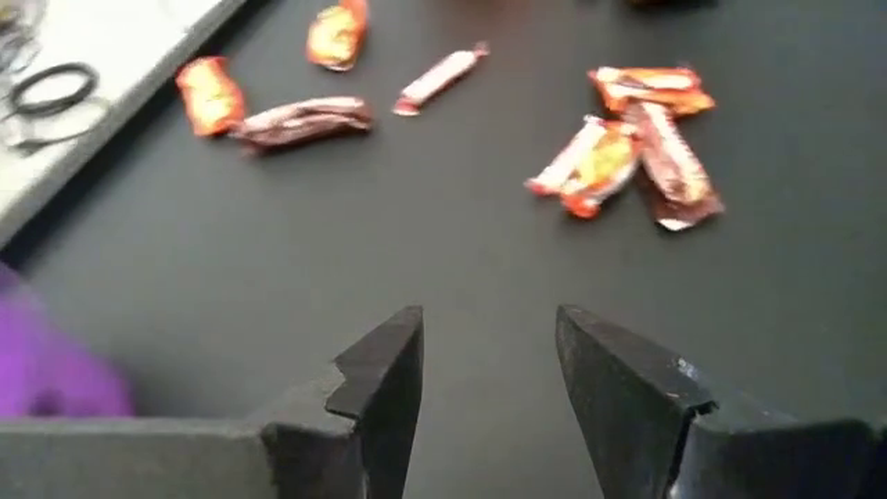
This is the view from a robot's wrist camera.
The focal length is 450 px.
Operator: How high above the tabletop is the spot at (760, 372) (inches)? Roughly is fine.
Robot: 0
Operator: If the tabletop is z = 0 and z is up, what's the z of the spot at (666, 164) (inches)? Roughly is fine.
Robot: 1
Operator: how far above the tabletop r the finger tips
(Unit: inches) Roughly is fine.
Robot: 6
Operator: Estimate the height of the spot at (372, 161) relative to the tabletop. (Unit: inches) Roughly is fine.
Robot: 0
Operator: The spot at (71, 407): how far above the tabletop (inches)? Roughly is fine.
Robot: 2
